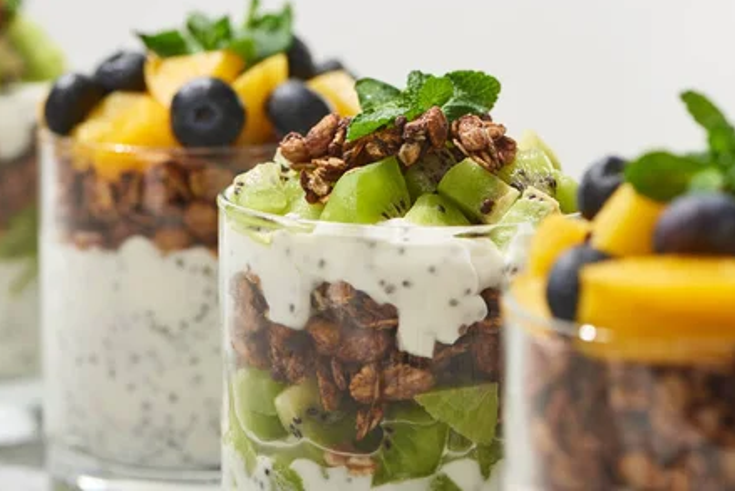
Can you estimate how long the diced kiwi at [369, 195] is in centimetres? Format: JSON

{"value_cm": 1.9}

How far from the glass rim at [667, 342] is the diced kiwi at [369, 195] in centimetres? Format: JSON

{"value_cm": 12.1}

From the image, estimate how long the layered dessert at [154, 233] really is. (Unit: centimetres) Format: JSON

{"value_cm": 13.1}

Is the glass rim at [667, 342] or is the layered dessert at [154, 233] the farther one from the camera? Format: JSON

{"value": "layered dessert"}

